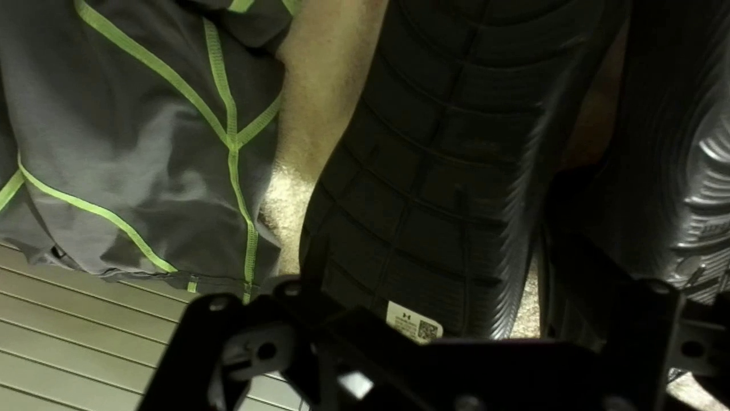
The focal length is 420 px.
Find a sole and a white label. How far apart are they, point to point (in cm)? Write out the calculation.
Sole: at (432, 189), depth ≈ 16.7 cm
White label: at (412, 324), depth ≈ 18.2 cm
Gap in the image plane ≈ 5.9 cm
Depth gap = 18.2 − 16.7 = 1.5 cm
Straight-line distance = √(gap in the image plane² + depth gap²) = √(5.9² + 1.5²) = 6.1 cm
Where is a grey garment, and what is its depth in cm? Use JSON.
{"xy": [125, 154], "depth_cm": 22.9}
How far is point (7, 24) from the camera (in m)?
0.17
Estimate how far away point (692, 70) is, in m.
0.12
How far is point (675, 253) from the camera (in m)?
0.15
